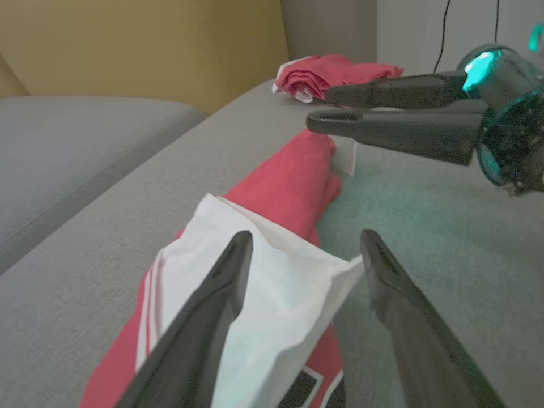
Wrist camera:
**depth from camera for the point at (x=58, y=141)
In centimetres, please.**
55.1 centimetres

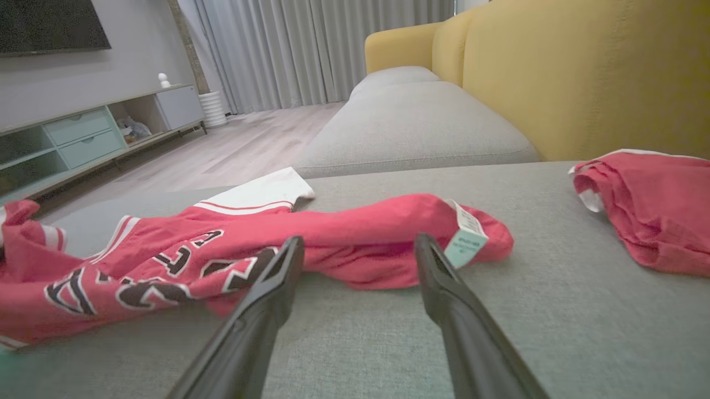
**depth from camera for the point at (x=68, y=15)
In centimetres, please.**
175.7 centimetres

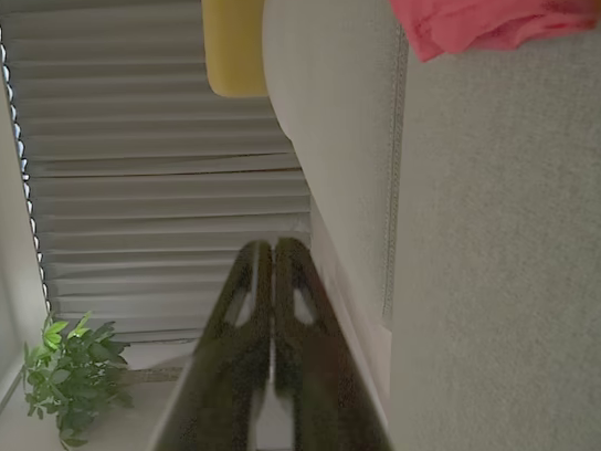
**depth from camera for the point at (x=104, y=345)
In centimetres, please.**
339.7 centimetres

